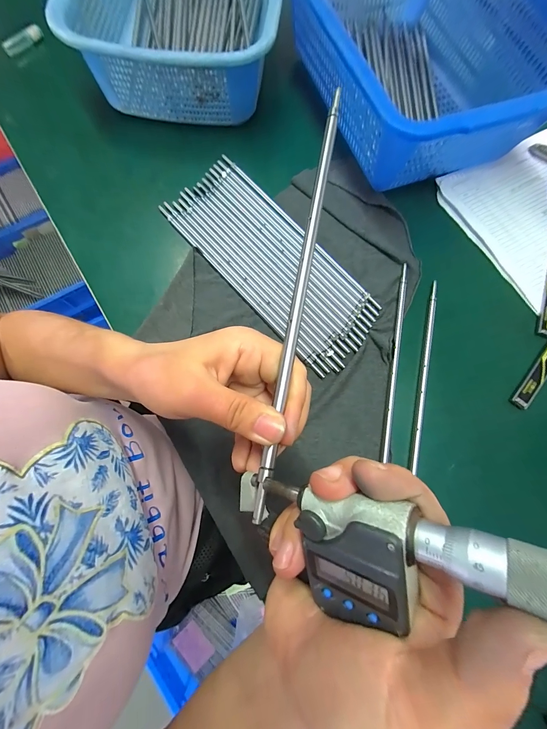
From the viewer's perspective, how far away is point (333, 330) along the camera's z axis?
0.317 meters

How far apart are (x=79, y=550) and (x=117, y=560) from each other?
0.086 feet

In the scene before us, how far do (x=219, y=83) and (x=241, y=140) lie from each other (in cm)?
22.3

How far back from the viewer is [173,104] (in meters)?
0.360

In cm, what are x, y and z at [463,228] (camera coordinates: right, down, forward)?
(24.0, -17.1, 36.4)

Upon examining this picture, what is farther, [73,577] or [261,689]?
[73,577]

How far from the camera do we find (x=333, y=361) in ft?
1.025

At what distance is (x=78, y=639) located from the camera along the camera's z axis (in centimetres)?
14.8

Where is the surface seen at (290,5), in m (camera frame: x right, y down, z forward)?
(0.021, -0.448, 0.361)

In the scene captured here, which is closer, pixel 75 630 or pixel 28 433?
pixel 75 630

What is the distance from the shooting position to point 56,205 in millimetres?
340

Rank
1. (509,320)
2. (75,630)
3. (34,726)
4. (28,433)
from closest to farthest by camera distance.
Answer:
(34,726)
(75,630)
(28,433)
(509,320)

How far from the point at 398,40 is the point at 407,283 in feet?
1.328

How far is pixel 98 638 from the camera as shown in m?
0.154

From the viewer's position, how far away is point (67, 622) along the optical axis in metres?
0.148

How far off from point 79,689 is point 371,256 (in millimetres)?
416

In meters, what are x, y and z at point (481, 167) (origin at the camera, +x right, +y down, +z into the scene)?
(0.274, -0.260, 0.381)

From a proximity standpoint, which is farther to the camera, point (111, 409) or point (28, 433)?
point (111, 409)

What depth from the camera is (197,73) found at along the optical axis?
31.8cm

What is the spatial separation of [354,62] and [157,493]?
0.453m

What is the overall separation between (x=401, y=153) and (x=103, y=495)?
415 mm

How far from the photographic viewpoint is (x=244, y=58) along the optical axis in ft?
1.007

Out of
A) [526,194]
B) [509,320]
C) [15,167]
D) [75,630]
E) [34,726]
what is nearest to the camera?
[34,726]
